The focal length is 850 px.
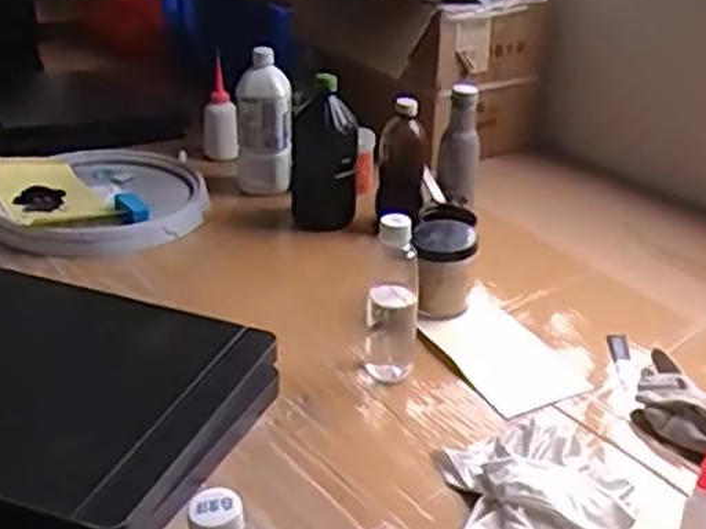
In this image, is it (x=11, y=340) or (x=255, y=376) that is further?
(x=11, y=340)

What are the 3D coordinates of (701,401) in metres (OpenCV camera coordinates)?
(0.368, 0.146, 0.868)

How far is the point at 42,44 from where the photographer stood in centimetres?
180.0

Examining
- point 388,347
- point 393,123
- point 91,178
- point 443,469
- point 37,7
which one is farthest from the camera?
point 37,7

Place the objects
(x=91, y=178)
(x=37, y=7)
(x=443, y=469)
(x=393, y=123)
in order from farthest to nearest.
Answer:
(x=37, y=7)
(x=91, y=178)
(x=393, y=123)
(x=443, y=469)

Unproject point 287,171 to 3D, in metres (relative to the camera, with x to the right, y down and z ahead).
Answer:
(-0.102, -0.148, 1.361)

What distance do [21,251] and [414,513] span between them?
0.680m

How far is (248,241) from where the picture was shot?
1.368 m

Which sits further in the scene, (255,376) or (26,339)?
(26,339)

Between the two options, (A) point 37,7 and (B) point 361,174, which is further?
(A) point 37,7

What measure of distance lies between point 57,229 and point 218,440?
0.526 metres

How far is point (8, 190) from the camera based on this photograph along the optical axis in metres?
1.275

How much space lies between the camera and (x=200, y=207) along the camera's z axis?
1.270 m

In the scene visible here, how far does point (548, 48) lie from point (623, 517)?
103.2cm

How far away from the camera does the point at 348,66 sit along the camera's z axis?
5.048 feet

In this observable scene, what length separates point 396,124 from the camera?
120.8 cm

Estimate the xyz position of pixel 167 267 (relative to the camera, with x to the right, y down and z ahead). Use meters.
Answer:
(-0.291, 0.005, 1.380)

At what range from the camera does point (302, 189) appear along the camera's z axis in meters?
1.325

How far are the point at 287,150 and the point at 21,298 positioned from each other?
0.495 metres

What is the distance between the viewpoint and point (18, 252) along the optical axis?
116.5cm

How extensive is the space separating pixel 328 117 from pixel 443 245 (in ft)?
0.895

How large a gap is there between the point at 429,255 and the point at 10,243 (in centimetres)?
58.2

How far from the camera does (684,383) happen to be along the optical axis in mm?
903
